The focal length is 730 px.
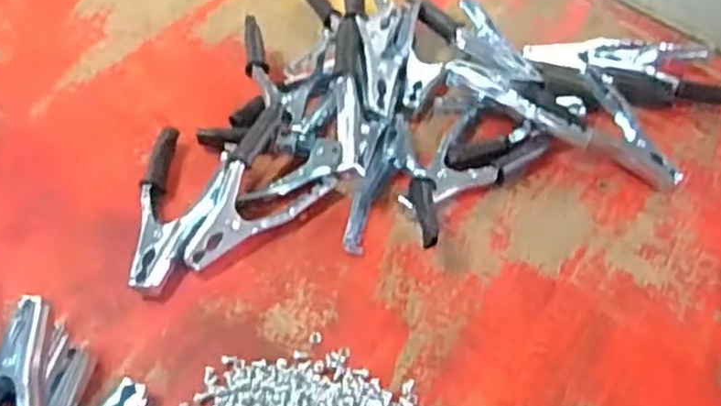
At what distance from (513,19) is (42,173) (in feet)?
1.604

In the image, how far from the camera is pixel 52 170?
0.638 metres

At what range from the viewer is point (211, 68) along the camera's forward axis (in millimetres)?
710

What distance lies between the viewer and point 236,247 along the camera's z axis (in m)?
0.600

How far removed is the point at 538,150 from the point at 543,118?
0.098 ft

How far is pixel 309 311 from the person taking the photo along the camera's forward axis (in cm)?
56.7

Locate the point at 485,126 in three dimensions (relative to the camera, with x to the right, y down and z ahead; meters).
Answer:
(0.115, -0.070, 0.663)

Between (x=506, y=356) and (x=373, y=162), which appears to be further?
(x=373, y=162)

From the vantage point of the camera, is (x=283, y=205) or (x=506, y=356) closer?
(x=506, y=356)

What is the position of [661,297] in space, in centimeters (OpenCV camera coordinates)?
(24.3, 7.6, 57.9)

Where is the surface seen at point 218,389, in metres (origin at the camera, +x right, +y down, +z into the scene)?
(-0.101, 0.133, 0.526)

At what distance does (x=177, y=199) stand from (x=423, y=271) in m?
0.215

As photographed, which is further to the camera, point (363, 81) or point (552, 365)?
point (363, 81)

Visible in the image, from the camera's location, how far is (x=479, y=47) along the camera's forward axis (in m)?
0.703

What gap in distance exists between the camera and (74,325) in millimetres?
554

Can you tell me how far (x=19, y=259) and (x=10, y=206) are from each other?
0.056 m

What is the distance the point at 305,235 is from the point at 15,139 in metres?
0.275

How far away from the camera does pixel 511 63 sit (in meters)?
0.692

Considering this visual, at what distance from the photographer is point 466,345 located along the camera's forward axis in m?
0.552

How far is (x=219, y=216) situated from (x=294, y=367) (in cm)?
13.2

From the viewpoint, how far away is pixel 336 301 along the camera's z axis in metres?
0.573
